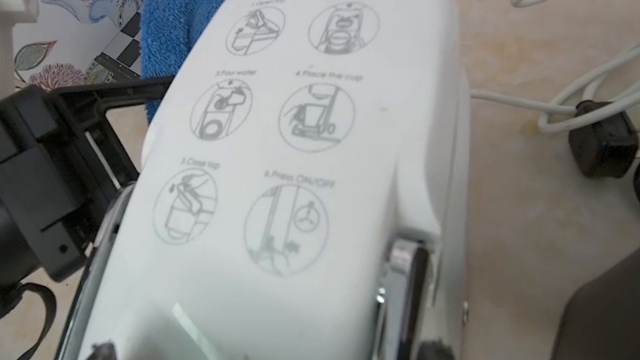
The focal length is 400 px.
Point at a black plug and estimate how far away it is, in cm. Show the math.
Location: (605, 143)
Edges: (596, 121), (617, 177)
Size in the image = sqrt((617 - 596)^2 + (177 - 121)^2) = 60 px
Real size ≈ 3.8 cm
Depth = focal length * real size / size in the image = 400 * 3.8 / 60 = 25.3 cm
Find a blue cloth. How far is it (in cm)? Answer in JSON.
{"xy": [182, 5], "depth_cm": 19.3}
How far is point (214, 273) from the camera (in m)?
0.100
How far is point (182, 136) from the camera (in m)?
0.125
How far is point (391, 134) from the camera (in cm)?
10.4
